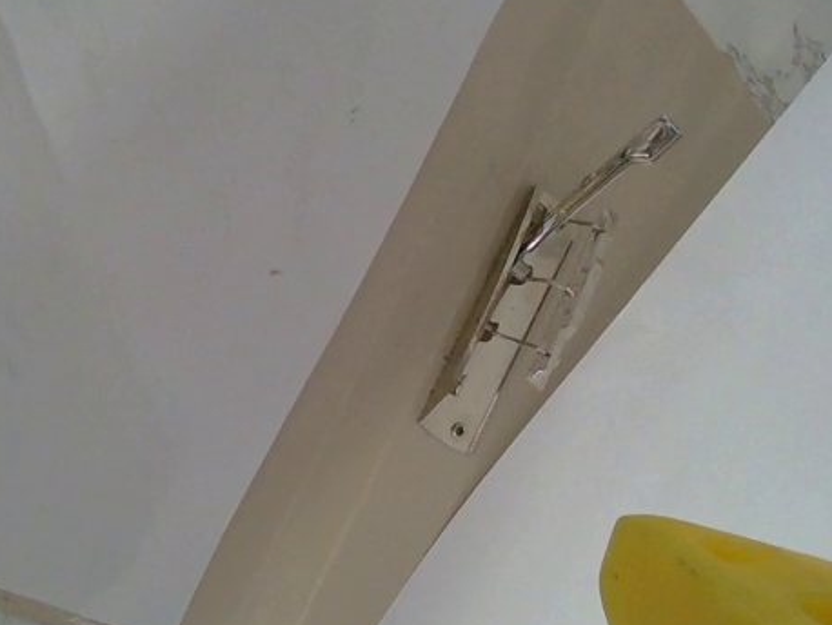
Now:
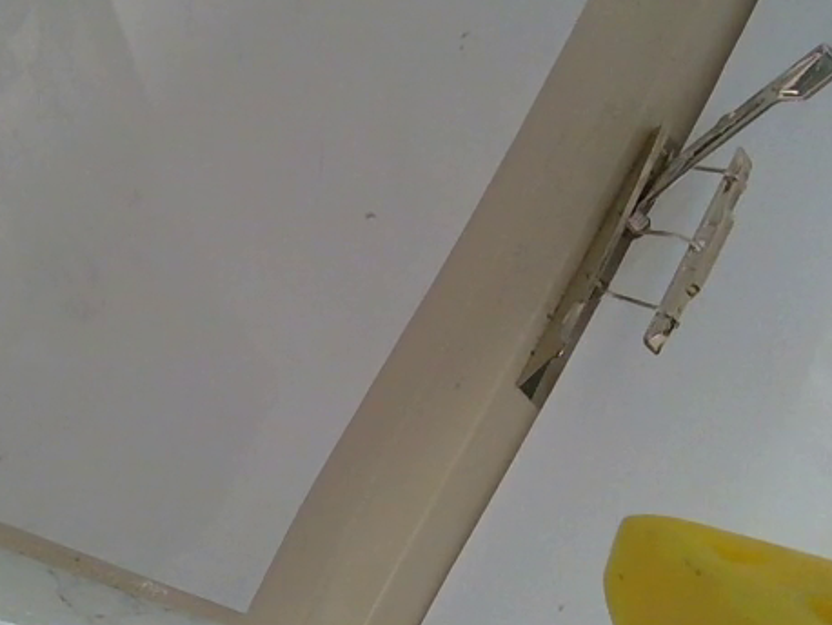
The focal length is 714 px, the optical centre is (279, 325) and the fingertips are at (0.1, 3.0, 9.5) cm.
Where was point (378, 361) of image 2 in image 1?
[288, 403]
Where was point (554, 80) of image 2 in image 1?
[438, 147]
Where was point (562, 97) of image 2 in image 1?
[446, 161]
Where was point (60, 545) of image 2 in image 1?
out of view
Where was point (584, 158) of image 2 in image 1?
[469, 215]
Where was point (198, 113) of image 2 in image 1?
[112, 188]
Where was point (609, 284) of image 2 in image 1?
[498, 327]
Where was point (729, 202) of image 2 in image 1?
[597, 251]
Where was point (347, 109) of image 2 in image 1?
[250, 179]
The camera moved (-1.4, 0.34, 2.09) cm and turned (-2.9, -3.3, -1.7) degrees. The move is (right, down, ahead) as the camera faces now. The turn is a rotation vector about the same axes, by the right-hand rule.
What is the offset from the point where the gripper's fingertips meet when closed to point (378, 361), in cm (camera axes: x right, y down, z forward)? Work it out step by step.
In image 1: (288, 403)
Lens distortion: small
Without the rotation = (288, 403) rotated by (2.9, 3.3, 1.7) degrees = (327, 368)
Parallax in x = 327 - 378 = -51 px
Pixels from centre = 327 - 279 = 48 px
Depth = (focal length · move right - pixels from centre · move ahead) / parallax = (714 · (-1.4) - 48 · 2.09) / (-51) = (-999.6 - 100.32) / (-51) = -1099.92 / (-51) = 21.6 cm
Right of the camera = (x - centre x) · depth / focal length = (378 - 279) · 21.6 / 714 = 3.0 cm
Down from the camera = (y - centre y) · depth / focal length = (361 - 325) · 21.6 / 714 = 1.1 cm
From the fingertips = (right, down, depth) - fingertips = (3.0, 1.1, 21.6) - (0.1, 3.0, 9.5) = (2.9, -1.9, 12.1) cm
Between the fingers? no
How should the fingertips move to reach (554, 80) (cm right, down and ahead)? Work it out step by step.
In image 1: (438, 147)
Lens distortion: small
Without the rotation = (438, 147) rotated by (2.9, 3.3, 1.7) degrees = (490, 111)
Parallax in x = 490 - 554 = -64 px
Pixels from centre = 490 - 279 = 211 px
Depth = (focal length · move right - pixels from centre · move ahead) / parallax = (714 · (-1.4) - 211 · 2.09) / (-64) = (-999.6 - 440.99) / (-64) = -1440.59 / (-64) = 22.5 cm
Right of the camera ≈ 8.8 cm
Down from the camera ≈ -7.8 cm
From the fingertips = (right, down, depth) - fingertips = (8.8, -7.8, 22.5) - (0.1, 3.0, 9.5) = (8.7, -10.8, 13.0) cm
Between the fingers? no
